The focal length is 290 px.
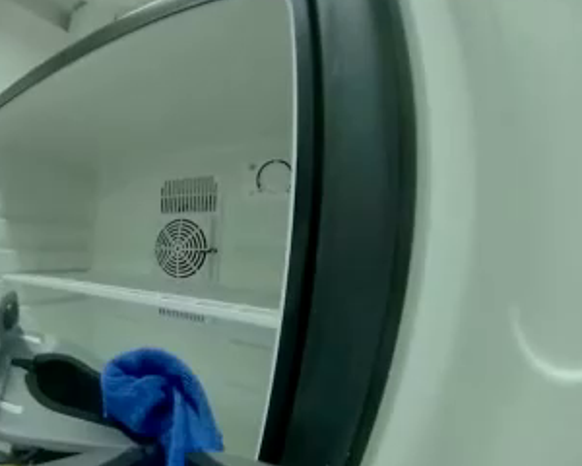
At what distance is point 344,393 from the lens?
0.091 meters

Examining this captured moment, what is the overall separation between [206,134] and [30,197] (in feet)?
0.834

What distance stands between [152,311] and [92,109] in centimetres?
29.2

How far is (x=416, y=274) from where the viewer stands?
0.286 ft

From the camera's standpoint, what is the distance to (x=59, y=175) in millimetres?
348

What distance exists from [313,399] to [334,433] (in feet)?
0.048

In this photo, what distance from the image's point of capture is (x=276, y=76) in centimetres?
24.9

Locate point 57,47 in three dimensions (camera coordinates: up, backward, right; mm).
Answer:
(1500, -1607, -1499)

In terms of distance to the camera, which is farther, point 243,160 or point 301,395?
point 243,160

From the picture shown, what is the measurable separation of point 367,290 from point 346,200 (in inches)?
1.05

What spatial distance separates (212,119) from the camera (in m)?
0.324

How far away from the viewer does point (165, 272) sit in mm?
382

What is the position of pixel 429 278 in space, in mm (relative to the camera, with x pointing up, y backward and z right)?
(-11, -86, 39)

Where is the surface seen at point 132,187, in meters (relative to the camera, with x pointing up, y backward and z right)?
(0.081, -0.415, -0.235)

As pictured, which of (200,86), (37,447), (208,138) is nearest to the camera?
(37,447)

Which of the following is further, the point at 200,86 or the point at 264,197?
the point at 264,197

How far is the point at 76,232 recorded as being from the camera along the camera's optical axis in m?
0.378

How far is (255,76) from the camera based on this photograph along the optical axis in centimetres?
24.7

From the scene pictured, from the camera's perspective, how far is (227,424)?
0.350 meters

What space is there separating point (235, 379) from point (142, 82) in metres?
0.363

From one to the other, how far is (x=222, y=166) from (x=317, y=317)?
333mm

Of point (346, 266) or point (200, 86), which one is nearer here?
point (346, 266)

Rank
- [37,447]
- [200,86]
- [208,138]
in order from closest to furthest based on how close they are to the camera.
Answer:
[37,447], [200,86], [208,138]
